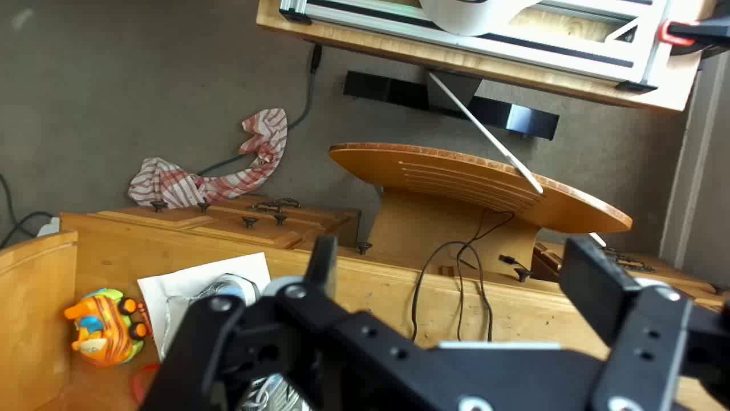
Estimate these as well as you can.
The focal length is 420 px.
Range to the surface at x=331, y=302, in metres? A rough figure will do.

about 0.11 m

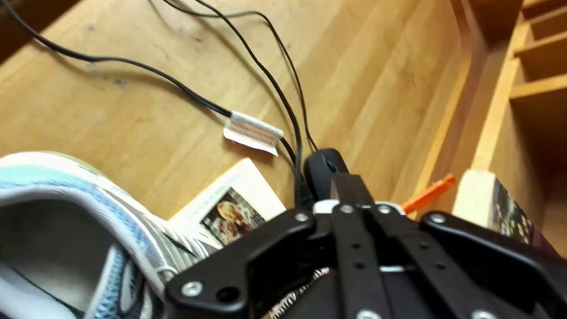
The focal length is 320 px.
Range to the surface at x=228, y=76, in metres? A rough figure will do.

about 0.35 m

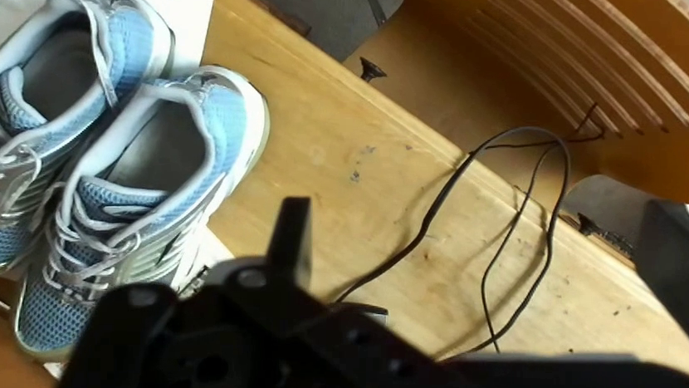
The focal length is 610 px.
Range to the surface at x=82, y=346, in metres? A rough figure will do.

about 0.10 m

